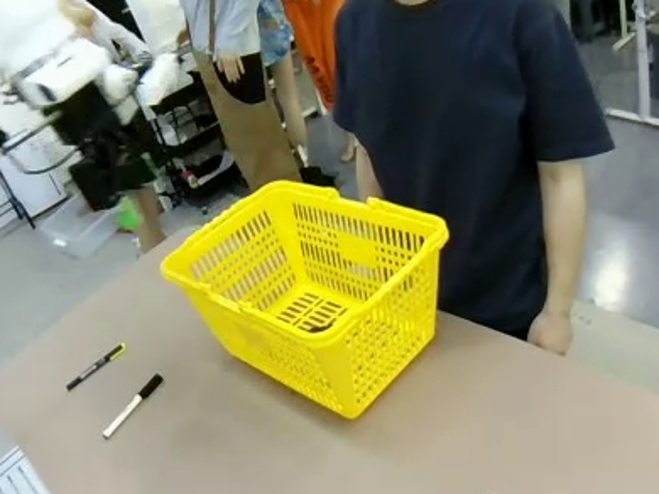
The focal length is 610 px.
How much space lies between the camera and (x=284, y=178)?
2.52 metres

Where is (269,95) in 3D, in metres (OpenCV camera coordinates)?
(-0.233, -0.605, 2.385)

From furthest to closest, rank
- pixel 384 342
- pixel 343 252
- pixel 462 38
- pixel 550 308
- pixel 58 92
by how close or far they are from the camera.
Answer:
pixel 550 308 → pixel 343 252 → pixel 462 38 → pixel 384 342 → pixel 58 92

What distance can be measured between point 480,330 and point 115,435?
0.57 metres

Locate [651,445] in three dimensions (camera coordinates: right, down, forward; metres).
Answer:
(0.388, 0.225, 0.635)

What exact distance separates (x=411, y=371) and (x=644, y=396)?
322 mm

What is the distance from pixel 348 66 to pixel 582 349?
1.43m

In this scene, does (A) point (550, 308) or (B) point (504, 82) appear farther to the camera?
(A) point (550, 308)

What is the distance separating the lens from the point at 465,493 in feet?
2.15

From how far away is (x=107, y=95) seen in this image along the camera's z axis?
0.58 m

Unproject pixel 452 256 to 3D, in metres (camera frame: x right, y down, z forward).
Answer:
(0.204, 0.013, 1.006)

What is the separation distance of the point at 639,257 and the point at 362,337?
1987 mm

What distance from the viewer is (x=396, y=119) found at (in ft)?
3.09

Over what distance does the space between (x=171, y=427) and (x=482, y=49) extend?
700 mm

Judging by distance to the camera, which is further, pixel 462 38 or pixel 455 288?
pixel 455 288

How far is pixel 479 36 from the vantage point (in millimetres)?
800

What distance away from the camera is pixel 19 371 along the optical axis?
1.07 m

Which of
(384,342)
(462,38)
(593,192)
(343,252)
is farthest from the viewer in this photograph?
(593,192)

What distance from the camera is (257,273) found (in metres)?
0.98

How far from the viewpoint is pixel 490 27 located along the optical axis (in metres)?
0.79

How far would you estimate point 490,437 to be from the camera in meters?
0.71

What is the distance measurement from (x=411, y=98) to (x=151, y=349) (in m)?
0.60

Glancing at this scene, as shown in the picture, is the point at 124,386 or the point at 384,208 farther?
the point at 124,386
